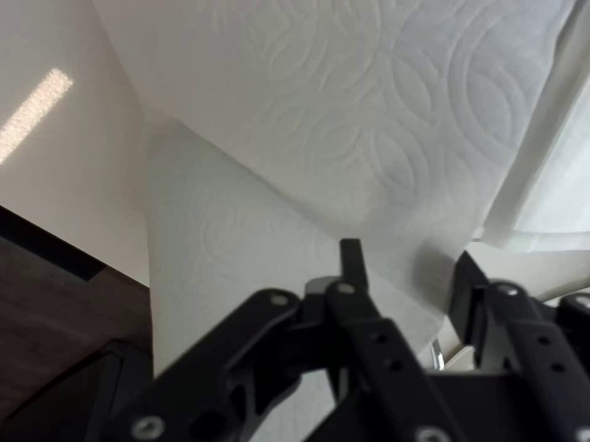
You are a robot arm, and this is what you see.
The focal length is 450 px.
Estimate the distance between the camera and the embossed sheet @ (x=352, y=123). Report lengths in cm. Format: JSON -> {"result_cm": 16.4}
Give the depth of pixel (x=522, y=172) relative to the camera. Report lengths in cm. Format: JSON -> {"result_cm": 18.0}
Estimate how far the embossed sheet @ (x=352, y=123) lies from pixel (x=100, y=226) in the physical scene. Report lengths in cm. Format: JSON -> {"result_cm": 31.7}
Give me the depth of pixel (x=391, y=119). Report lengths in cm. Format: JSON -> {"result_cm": 15.5}
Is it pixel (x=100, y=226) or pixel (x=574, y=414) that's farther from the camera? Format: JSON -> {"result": "pixel (x=100, y=226)"}
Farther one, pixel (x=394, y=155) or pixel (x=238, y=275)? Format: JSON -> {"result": "pixel (x=238, y=275)"}
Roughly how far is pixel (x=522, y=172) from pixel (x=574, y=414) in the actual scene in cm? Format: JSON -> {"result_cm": 12.9}
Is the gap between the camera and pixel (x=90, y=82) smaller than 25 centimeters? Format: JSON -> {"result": false}
